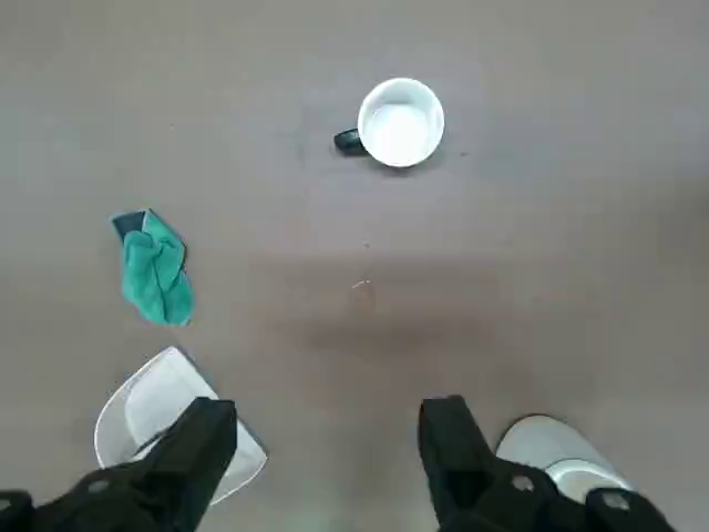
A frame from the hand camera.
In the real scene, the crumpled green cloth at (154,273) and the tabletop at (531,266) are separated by 506 mm, point to point.
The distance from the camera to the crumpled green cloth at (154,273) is 565 mm.
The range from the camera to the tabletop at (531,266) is 584 mm.
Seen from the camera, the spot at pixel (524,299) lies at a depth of 594 mm.
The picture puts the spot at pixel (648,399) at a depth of 620 mm.
